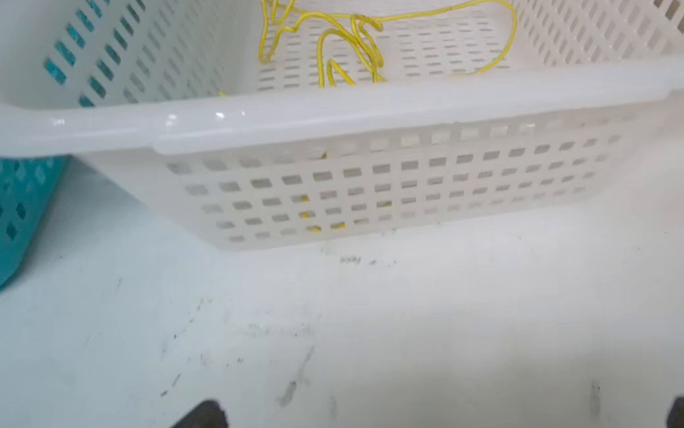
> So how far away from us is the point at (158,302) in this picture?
8.5 in
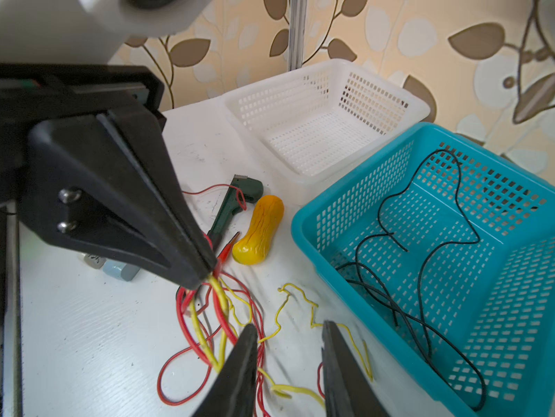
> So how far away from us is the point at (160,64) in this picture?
22.9 in
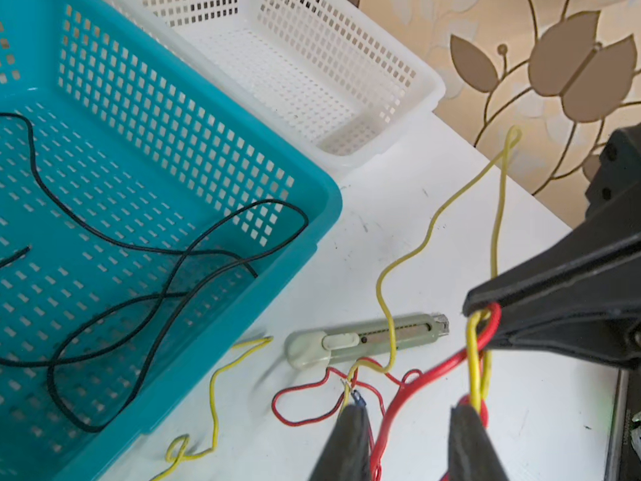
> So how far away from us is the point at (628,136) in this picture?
5.4 in
